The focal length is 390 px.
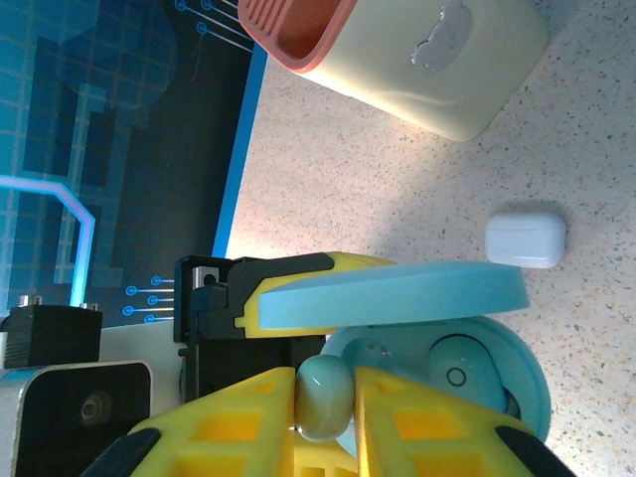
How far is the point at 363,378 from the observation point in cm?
8.2

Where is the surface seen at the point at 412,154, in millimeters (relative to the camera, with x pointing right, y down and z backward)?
(99, -93, -412)

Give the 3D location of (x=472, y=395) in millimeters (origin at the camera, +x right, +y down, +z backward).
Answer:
(34, 34, -86)

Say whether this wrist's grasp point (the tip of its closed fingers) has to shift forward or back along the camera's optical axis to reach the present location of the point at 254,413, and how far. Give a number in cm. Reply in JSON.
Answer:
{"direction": "back", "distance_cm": 2.4}

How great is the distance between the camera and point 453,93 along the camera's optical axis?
11.75 inches

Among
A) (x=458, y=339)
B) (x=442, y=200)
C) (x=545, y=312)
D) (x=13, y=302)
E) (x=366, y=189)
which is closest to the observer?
(x=458, y=339)

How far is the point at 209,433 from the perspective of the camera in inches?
2.80

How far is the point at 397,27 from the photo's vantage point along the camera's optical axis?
0.761 feet

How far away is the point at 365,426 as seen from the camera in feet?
0.219

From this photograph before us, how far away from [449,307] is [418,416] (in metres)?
0.021

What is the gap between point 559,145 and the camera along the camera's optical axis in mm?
309

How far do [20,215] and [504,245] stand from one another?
0.612 meters

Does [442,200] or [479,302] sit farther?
[442,200]

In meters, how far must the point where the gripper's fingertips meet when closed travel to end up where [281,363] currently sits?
0.071

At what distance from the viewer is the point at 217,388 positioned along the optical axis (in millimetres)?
140

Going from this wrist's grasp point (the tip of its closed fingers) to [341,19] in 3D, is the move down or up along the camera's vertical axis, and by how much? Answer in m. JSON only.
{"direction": "up", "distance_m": 0.157}

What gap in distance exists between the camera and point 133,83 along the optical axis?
23.01 inches

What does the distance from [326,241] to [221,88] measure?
1.199 feet

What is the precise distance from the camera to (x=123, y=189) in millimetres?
615

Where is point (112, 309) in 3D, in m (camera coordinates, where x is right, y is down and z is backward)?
(-0.349, 0.113, -0.652)

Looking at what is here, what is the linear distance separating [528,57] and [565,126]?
0.065 metres

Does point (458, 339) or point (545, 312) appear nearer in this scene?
point (458, 339)

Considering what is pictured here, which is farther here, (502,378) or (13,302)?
(13,302)

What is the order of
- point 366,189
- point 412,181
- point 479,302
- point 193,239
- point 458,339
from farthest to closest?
1. point 193,239
2. point 366,189
3. point 412,181
4. point 458,339
5. point 479,302

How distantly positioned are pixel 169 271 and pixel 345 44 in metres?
0.582

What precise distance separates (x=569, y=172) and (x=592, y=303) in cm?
10.2

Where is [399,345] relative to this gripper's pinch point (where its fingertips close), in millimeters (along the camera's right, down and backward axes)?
(19, -8, -6)
